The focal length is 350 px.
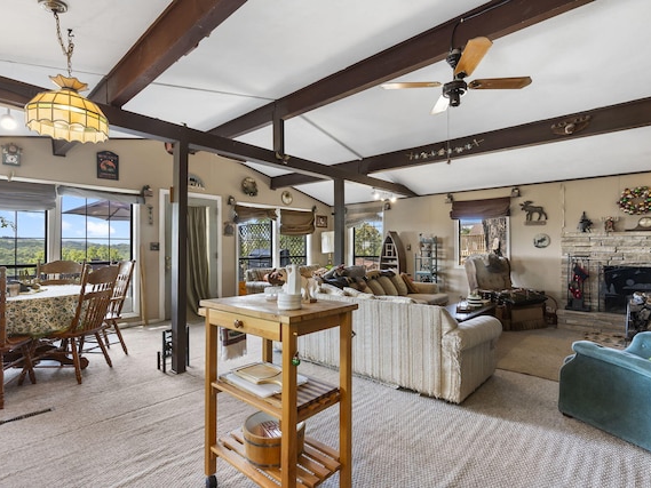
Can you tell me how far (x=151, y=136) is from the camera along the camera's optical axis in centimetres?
341

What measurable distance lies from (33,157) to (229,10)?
406 centimetres

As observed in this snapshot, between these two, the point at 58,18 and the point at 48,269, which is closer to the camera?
the point at 58,18

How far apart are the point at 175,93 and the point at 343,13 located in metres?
2.07

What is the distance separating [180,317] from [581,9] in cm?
408

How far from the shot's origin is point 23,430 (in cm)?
234

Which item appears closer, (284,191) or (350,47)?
(350,47)

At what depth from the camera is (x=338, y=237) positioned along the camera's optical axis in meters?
5.56

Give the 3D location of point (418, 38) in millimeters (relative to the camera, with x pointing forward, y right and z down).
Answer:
(2727, 731, -1614)

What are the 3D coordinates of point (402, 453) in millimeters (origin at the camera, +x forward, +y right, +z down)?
(2020, 447, 1213)

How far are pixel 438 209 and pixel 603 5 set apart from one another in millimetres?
4913

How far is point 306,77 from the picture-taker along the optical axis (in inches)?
135

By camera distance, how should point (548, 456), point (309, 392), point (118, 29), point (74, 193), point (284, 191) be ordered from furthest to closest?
1. point (284, 191)
2. point (74, 193)
3. point (118, 29)
4. point (548, 456)
5. point (309, 392)

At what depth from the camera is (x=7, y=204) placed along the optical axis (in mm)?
4318

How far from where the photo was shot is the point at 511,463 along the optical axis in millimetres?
1907

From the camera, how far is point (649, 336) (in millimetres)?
2547

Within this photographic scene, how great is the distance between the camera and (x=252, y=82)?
3.50 metres

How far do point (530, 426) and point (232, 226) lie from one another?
17.9 ft

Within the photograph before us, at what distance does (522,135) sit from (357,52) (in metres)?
2.51

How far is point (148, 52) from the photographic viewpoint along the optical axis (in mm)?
2491

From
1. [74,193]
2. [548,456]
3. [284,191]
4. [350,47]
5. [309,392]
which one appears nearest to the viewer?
[309,392]

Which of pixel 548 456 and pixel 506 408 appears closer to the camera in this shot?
pixel 548 456

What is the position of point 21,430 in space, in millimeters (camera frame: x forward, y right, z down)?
(2342, -1962, 1205)
